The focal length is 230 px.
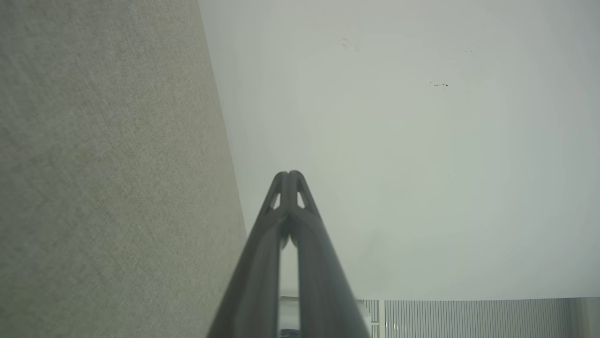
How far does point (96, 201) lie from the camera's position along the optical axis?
0.143 meters

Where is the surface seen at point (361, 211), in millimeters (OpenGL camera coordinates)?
(223, -174, -812)

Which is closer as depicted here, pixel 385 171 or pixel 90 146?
pixel 90 146

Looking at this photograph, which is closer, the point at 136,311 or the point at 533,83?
the point at 136,311

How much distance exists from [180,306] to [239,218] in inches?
8.47

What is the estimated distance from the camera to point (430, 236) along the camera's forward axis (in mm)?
873

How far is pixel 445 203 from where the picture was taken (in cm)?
77.7

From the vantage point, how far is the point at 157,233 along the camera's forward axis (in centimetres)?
20.0

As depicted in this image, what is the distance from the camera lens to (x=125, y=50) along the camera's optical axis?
0.161 metres

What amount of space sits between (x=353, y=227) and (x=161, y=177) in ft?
2.539

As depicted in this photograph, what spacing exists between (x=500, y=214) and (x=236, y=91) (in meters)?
0.983

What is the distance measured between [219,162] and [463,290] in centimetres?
126.6

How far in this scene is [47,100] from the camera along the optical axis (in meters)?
0.112

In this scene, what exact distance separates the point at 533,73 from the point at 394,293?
1.028m

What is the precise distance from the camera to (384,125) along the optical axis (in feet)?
2.049

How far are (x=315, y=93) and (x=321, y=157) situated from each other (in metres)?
0.194

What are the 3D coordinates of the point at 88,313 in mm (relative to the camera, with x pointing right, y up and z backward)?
(-135, -97, -138)

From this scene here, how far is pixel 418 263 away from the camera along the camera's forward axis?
3.189 ft

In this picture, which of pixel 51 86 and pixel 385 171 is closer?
pixel 51 86

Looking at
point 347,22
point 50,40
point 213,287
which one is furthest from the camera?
point 347,22

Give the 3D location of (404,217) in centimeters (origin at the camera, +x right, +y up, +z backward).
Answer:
(38.2, -19.9, -81.9)

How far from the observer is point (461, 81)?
0.550m

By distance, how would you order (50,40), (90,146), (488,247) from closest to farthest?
(50,40) → (90,146) → (488,247)
